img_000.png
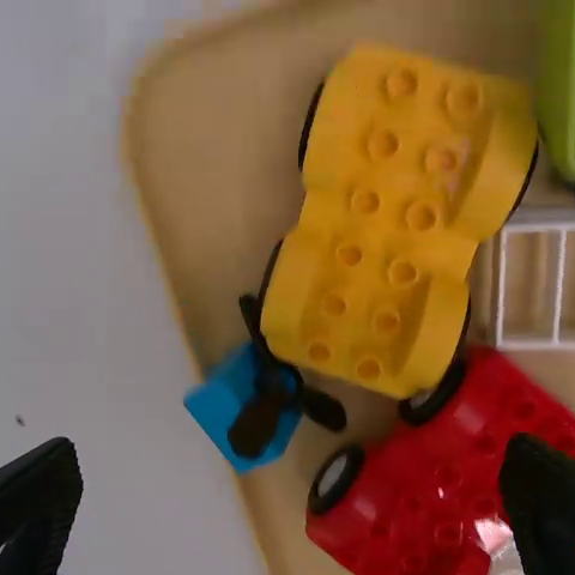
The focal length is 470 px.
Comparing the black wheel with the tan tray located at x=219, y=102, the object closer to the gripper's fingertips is the black wheel.
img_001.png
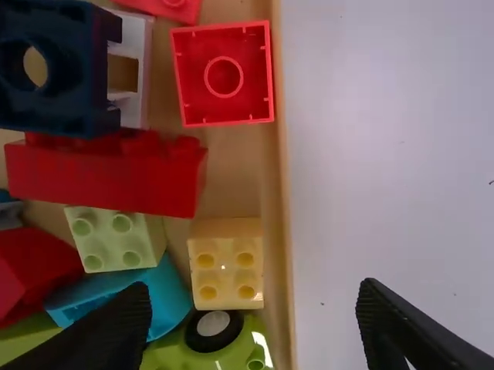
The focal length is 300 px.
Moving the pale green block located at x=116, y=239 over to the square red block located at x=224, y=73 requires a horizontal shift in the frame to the right.
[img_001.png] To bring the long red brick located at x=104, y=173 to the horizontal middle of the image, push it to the right.
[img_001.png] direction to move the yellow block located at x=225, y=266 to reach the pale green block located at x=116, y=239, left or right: left
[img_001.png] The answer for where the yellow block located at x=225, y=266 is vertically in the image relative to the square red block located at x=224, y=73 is down.
